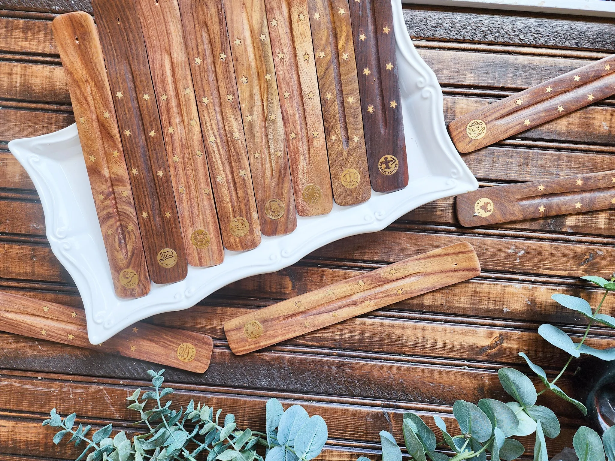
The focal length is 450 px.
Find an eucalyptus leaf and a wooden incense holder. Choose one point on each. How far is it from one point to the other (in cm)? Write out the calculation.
Eucalyptus leaf: at (273, 418), depth ≈ 40.1 cm
Wooden incense holder: at (103, 152), depth ≈ 40.3 cm
Difference across the image ≈ 28.0 cm
Depth difference = 40.3 - 40.1 = 0.2 cm
Straight-line distance = √(difference across the image² + depth difference²) = √(28.0² + 0.2²) = 28.0 cm
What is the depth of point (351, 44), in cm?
40.1
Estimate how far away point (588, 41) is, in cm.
45.1
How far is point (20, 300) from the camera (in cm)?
44.6
